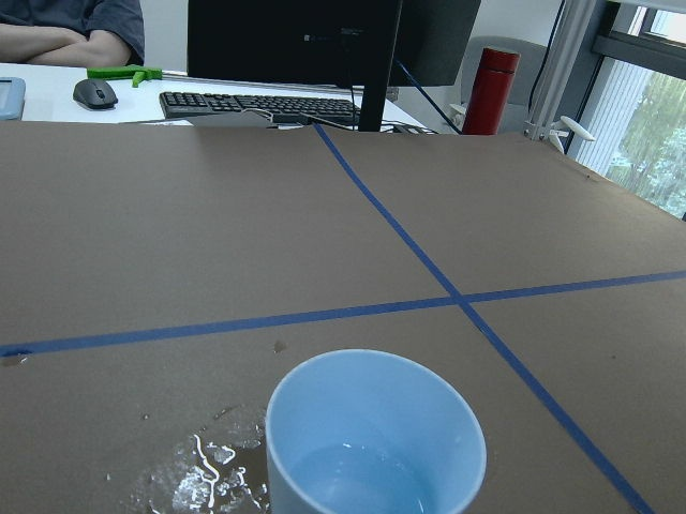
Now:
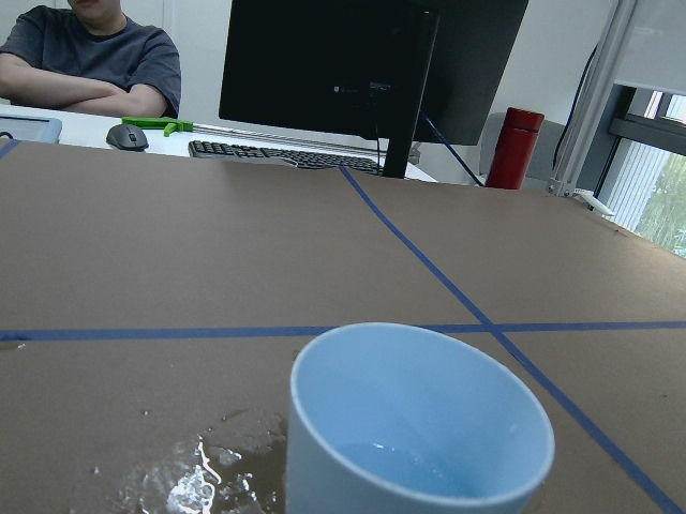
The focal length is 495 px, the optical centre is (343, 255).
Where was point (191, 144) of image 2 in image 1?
[162, 95]
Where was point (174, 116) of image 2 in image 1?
[140, 63]
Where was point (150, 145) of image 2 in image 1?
[119, 99]
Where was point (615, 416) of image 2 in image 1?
[567, 381]
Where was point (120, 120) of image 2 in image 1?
[85, 72]
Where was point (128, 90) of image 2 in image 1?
[87, 36]
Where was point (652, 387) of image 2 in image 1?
[603, 348]
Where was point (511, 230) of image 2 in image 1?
[484, 186]
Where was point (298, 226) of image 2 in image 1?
[275, 200]
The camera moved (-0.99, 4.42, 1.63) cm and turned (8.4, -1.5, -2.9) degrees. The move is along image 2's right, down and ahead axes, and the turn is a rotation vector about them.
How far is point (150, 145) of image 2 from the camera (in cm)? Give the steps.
In image 1: (119, 99)
Lens distortion: small
Corrected for the turn = (119, 99) rotated by (-8.4, 1.5, 2.9) degrees = (148, 167)
Disparity in y = 167 - 145 = 22 px
Pixels from centre = 167 - 255 = -88 px
Depth = (focal length * move down - pixels from centre * move ahead) / disparity = (495 * 4.42 - (-88) * 1.63) / 22 = (2187.9 - (-143.44)) / 22 = 2331.34 / 22 = 106.0 cm
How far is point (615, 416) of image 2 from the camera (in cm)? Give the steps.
In image 1: (567, 381)
Lens distortion: small
Corrected for the turn = (567, 381) rotated by (-8.4, 1.5, 2.9) degrees = (586, 477)
Disparity in y = 477 - 416 = 61 px
Pixels from centre = 477 - 255 = 222 px
Depth = (focal length * move down - pixels from centre * move ahead) / disparity = (495 * 4.42 - 222 * 1.63) / 61 = (2187.9 - 361.86) / 61 = 1826.04 / 61 = 29.9 cm
